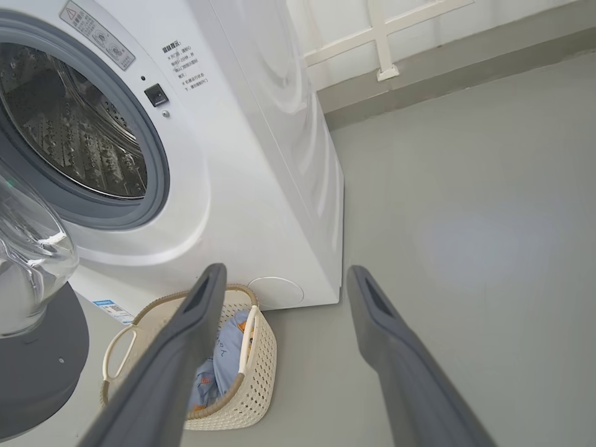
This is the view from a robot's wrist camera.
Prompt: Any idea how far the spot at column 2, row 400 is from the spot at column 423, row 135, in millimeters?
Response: My estimate is 969 mm.

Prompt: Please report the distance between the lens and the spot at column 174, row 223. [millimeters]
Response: I'd estimate 487 mm.

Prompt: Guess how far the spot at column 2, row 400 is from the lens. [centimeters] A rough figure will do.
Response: 24 cm.

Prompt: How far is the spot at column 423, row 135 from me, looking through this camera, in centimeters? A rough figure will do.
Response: Estimated at 88 cm.

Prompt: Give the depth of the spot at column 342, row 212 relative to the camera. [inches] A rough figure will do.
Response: The spot at column 342, row 212 sits about 28 in away.

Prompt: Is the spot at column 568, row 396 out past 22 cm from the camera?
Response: Yes.

